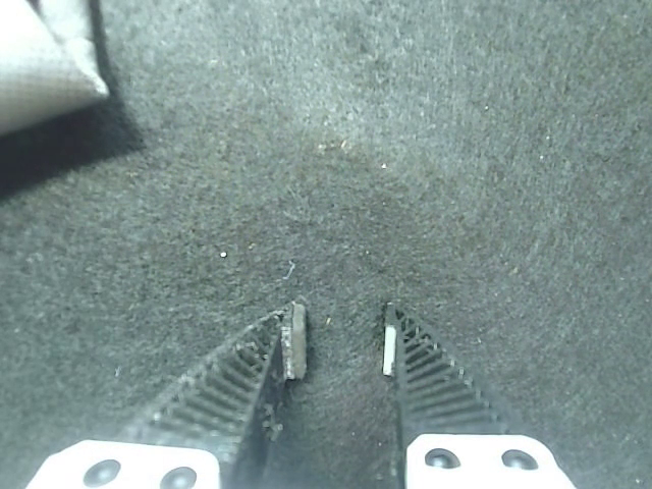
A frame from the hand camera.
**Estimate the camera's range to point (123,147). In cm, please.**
About 12.3 centimetres.

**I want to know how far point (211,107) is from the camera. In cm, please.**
Approximately 12.4 centimetres.

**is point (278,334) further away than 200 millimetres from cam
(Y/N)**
N

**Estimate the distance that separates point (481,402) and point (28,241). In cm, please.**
I'd say 11.7 centimetres.

